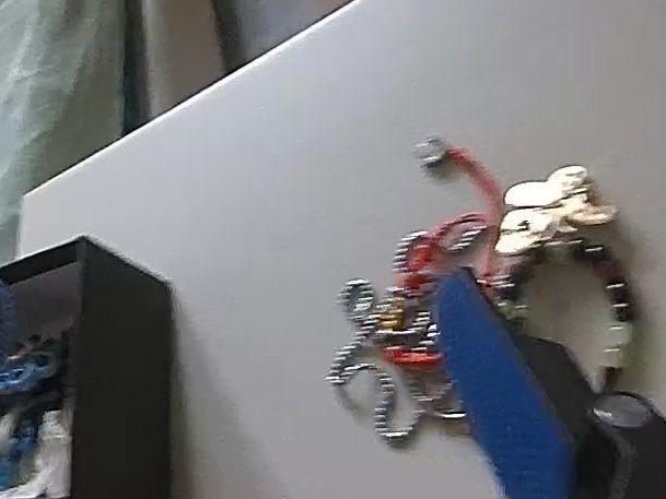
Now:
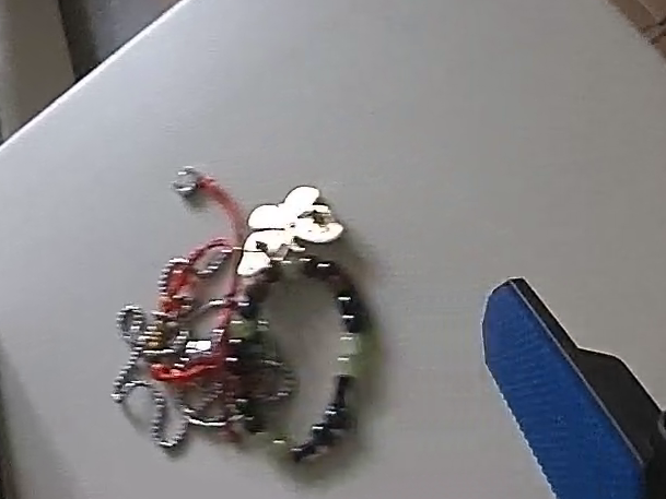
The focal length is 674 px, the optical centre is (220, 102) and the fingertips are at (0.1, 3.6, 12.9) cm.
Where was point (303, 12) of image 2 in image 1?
out of view
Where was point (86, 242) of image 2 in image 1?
[303, 207]
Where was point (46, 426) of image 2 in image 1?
[235, 406]
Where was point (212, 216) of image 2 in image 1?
[462, 189]
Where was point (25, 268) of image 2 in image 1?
[220, 229]
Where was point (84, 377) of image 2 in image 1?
[291, 354]
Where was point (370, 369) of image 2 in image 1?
[639, 361]
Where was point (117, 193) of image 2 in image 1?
[340, 157]
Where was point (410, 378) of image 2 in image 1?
out of view
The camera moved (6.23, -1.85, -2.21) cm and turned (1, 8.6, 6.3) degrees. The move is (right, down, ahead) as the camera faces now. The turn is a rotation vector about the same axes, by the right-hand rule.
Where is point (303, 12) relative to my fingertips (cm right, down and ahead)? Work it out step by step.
Match in image 1: out of view, so can't triangulate
Depth by eye ≈ 30.6 cm
Right of the camera = (x - centre x) * depth / focal length = (303 - 220) * 30.6 / 674 = 3.8 cm
Down from the camera = (y - centre y) * depth / focal length = (12 - 102) * 30.6 / 674 = -4.1 cm
From the fingertips = (right, down, depth) - fingertips = (3.8, -4.1, 30.6) - (0.1, 3.6, 12.9) = (3.7, -7.7, 17.7) cm
Is that point where the fingertips would close? no
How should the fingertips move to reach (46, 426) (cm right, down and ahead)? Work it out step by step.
Match in image 1: (235, 406)
Lens distortion: too large to triangulate
Depth by eye ≈ 27.7 cm
Right of the camera ≈ -8.0 cm
Down from the camera ≈ 15.0 cm
From the fingertips = (right, down, depth) - fingertips = (-8.0, 15.0, 27.7) - (0.1, 3.6, 12.9) = (-8.1, 11.4, 14.8) cm
Is that point where the fingertips would close? no
